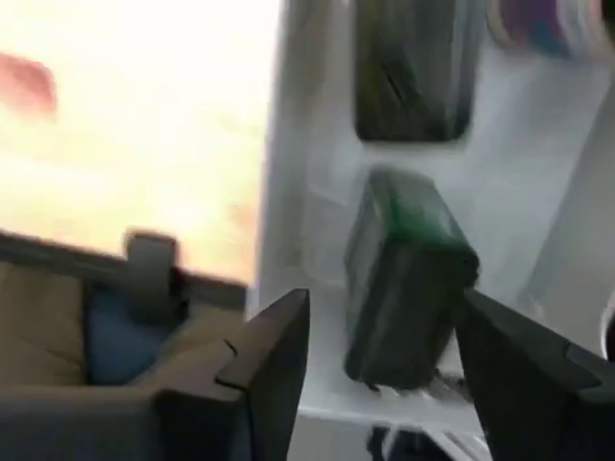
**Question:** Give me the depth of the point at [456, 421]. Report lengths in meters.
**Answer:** 0.159 m

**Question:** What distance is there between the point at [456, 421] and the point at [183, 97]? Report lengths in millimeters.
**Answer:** 182 mm

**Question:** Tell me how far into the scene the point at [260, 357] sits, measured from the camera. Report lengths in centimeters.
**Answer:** 6.7 cm

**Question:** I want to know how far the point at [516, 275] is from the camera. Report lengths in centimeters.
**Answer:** 20.8 cm

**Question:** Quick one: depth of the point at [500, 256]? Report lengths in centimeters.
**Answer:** 20.5 cm

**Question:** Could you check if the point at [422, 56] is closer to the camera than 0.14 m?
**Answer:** yes

